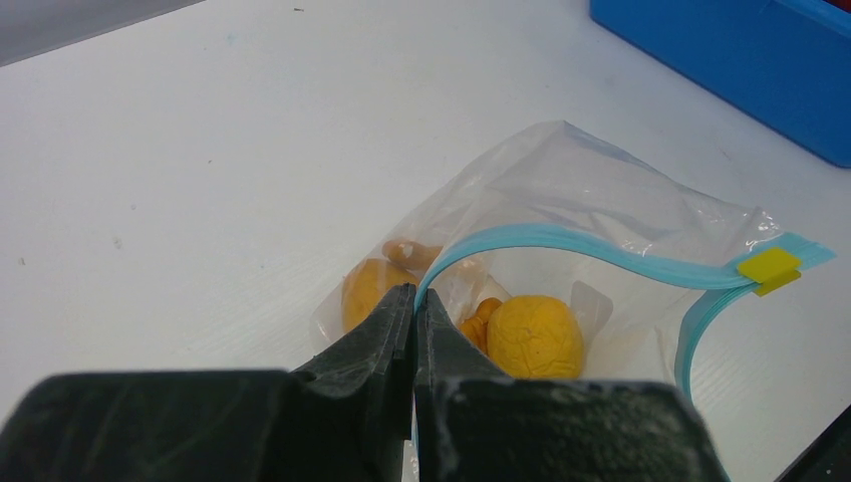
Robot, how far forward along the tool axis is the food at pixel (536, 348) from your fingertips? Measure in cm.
3.2
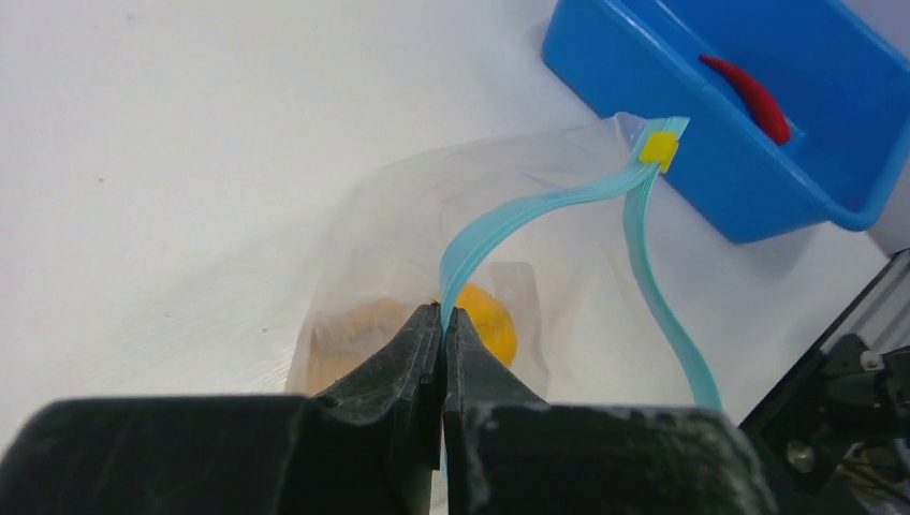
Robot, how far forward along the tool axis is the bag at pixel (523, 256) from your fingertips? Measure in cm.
20.3
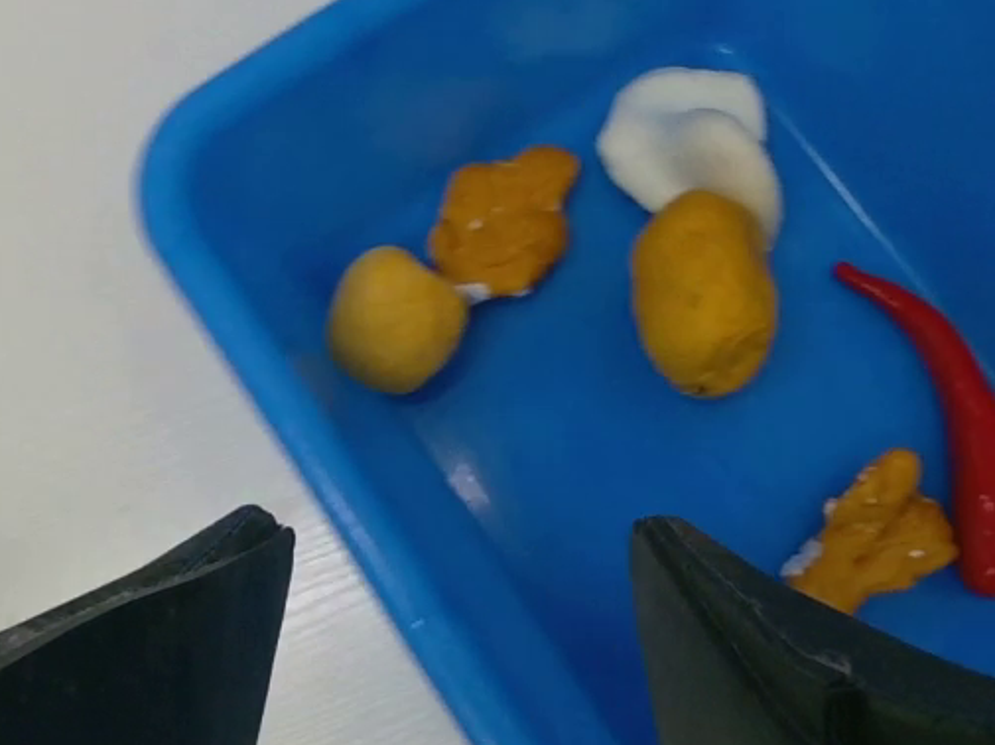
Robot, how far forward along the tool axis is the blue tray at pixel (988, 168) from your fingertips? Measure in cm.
21.1
